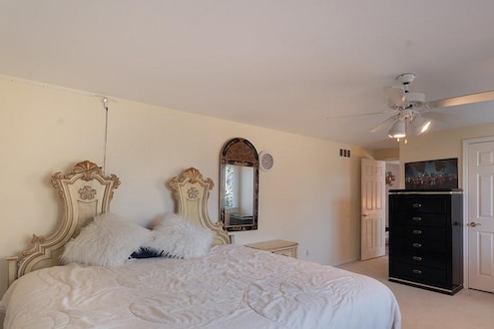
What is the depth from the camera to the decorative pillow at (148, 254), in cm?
274.0
